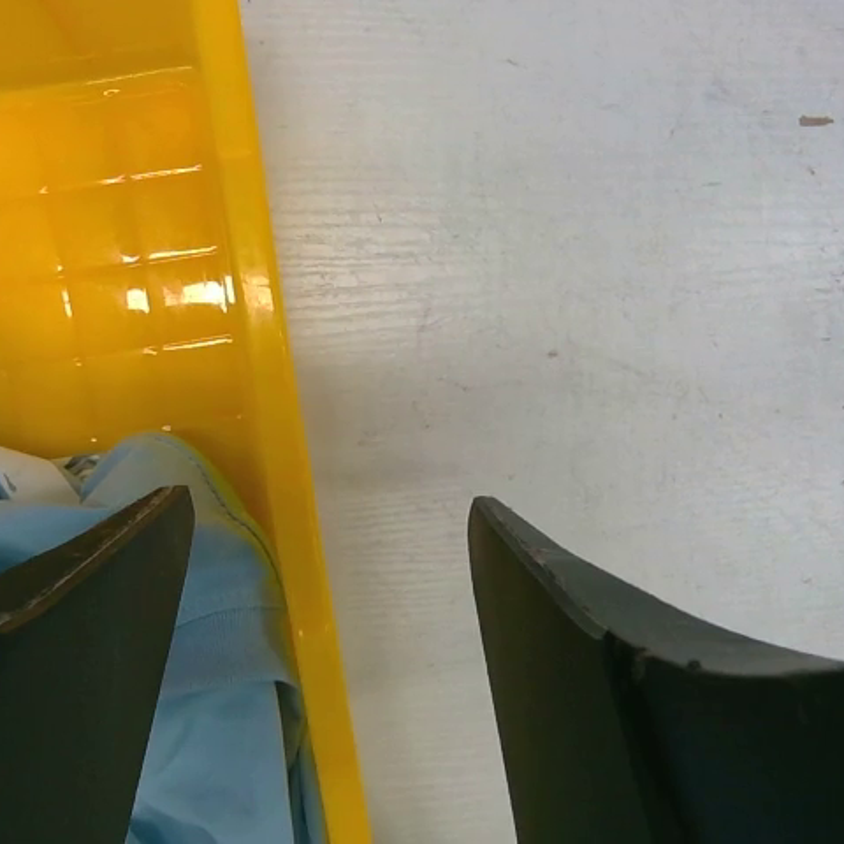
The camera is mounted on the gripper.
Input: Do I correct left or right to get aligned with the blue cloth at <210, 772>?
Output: It's left for the blue cloth at <210, 772>.
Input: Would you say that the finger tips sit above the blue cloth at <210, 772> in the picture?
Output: Yes.
